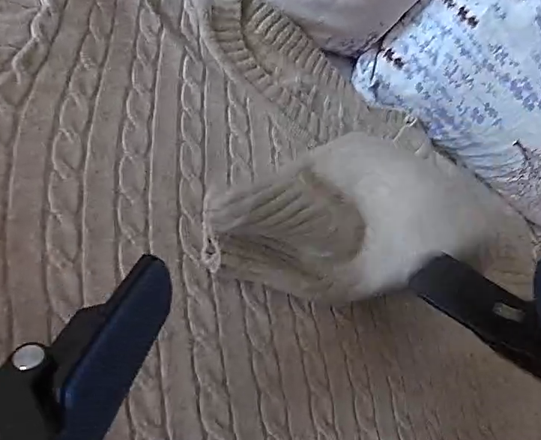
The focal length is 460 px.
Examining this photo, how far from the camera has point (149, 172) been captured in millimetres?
193

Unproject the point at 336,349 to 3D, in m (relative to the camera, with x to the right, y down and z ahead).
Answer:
(0.030, 0.064, 0.218)

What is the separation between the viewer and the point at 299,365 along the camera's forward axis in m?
0.199

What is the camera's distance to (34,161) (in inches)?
6.17

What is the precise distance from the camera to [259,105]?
25.9cm

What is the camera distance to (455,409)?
253 mm

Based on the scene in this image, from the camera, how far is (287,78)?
29.3 centimetres

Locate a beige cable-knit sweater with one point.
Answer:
(73, 185)

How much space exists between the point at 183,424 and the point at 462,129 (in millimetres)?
321

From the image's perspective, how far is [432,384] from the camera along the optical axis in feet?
0.821

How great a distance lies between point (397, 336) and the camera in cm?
25.1

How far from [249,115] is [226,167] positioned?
0.044 metres

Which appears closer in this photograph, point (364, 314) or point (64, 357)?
point (64, 357)

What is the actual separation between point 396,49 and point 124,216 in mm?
255

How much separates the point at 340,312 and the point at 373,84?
19.6cm

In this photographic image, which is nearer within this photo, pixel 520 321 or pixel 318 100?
pixel 520 321

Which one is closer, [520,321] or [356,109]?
[520,321]

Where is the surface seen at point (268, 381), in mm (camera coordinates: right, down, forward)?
(-3, 67, 185)
